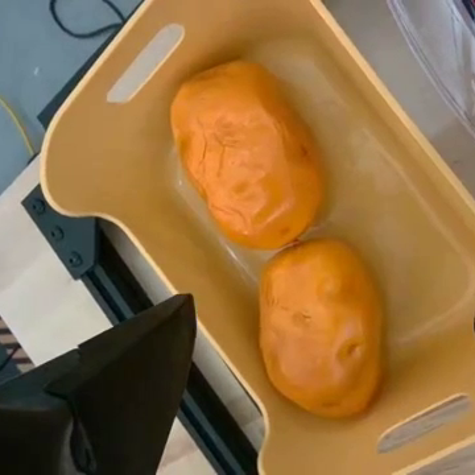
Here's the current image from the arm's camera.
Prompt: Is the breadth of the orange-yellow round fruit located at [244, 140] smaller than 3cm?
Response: no

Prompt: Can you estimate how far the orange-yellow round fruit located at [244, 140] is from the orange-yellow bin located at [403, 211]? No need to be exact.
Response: about 9cm

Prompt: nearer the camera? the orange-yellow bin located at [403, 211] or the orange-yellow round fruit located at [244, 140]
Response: the orange-yellow round fruit

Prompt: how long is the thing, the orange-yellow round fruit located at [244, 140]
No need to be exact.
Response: about 8cm

